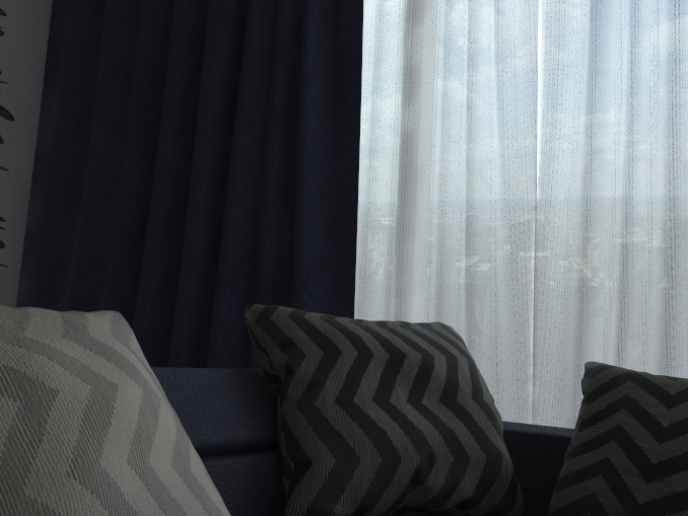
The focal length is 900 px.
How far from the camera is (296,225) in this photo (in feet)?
10.2

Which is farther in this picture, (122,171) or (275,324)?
(122,171)

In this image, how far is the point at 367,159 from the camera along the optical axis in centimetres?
311

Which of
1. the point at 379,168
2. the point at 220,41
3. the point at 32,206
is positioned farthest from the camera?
the point at 32,206

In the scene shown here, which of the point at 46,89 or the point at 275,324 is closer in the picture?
the point at 275,324

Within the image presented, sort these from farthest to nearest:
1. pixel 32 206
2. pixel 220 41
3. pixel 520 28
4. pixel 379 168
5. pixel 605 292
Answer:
pixel 32 206 > pixel 220 41 > pixel 379 168 > pixel 520 28 > pixel 605 292

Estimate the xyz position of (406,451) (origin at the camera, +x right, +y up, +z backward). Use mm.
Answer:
(122, -381, -1823)

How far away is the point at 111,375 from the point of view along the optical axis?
1.20m

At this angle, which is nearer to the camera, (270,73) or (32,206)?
(270,73)

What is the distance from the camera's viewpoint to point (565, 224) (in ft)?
9.14

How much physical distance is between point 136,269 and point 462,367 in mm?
1836

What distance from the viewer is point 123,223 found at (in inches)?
138

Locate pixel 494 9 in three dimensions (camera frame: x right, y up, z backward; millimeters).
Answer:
(497, 818, -2917)

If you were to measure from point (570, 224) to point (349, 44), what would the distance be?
1.00 metres

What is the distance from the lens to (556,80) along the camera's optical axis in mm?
2805

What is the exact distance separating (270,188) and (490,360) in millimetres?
980

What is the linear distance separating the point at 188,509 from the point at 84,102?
2.90 metres

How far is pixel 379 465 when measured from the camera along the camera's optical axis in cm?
179

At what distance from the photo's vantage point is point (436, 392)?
77.0 inches

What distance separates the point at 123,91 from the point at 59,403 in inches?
108

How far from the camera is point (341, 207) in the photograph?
3081 millimetres

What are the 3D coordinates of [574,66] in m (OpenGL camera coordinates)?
(0.73, 0.61, -2.82)

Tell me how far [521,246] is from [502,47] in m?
0.66
